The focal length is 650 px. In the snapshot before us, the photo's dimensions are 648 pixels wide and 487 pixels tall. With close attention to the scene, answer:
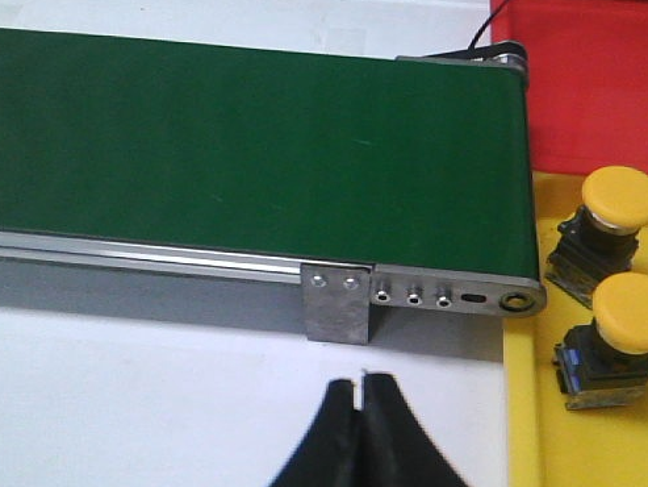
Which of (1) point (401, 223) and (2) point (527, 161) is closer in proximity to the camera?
(1) point (401, 223)

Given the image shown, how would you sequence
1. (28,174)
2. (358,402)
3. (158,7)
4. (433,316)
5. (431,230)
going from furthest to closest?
(158,7)
(433,316)
(28,174)
(431,230)
(358,402)

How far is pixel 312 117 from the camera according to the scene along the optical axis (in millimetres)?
356

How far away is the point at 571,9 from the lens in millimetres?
531

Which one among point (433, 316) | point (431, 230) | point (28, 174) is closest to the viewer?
point (431, 230)

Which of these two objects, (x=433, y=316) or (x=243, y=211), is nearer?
(x=243, y=211)

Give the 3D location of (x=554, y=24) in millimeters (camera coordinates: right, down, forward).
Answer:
(186, -177, 519)

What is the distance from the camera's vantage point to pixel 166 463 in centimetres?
31.7

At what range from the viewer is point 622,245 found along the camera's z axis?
0.320 m

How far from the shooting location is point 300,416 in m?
0.329

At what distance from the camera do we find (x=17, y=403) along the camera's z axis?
0.340 meters

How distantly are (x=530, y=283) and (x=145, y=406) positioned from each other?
0.201m

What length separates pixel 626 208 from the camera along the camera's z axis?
0.992ft

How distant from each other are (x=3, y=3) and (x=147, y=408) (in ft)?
1.311

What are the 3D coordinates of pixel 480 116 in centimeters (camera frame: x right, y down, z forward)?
(8.6, -7.0, 35.4)

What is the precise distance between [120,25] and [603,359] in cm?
44.4

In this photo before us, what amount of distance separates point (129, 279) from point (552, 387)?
0.243 meters

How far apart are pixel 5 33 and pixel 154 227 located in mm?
184

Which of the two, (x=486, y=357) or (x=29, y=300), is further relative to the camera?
(x=29, y=300)

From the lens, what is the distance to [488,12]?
538mm

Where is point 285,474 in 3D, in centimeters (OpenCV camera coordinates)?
(-0.5, 2.9, 8.1)

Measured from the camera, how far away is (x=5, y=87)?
37.5 centimetres

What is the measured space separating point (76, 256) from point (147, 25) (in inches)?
11.21
